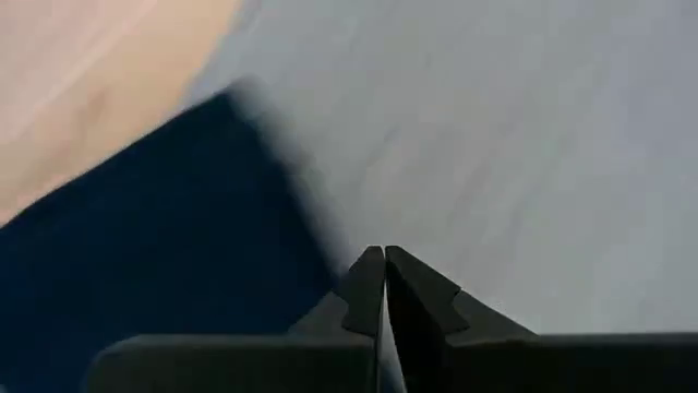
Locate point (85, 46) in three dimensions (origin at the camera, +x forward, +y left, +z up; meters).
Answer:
(0.120, 0.091, 0.053)

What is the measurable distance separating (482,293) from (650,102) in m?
0.12

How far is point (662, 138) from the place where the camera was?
166 mm

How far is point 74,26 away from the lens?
11.8cm

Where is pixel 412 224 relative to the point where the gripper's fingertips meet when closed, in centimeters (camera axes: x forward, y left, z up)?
(3.9, -1.5, 0.9)

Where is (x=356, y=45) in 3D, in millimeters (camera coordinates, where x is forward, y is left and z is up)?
(136, -2, 60)

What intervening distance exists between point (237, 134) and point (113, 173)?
46 mm

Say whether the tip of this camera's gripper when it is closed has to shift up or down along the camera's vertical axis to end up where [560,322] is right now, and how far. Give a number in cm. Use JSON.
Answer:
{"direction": "down", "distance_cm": 4.0}

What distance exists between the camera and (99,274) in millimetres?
131

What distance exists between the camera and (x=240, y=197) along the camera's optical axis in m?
0.14

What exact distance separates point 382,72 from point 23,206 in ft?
0.45

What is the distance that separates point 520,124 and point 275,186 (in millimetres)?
107

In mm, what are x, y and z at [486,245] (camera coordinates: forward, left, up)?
(156, -60, -20)

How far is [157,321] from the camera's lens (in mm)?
136

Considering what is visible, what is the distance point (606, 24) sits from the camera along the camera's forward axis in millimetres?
153

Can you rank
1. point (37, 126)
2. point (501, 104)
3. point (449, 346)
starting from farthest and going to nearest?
point (501, 104), point (37, 126), point (449, 346)

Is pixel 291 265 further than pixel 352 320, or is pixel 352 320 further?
pixel 291 265

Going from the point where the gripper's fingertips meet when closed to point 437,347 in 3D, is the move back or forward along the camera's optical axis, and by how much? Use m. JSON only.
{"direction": "back", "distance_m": 0.049}

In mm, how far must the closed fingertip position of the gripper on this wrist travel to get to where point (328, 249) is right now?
40

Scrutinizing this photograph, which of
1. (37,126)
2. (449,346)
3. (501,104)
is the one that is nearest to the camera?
(449,346)

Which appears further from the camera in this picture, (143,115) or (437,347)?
(143,115)

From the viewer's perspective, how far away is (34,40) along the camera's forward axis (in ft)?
0.38

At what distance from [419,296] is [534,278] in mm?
117

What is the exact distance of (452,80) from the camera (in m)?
0.14

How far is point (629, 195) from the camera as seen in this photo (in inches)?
6.56

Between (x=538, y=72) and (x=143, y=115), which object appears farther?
(x=538, y=72)

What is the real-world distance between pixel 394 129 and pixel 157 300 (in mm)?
114
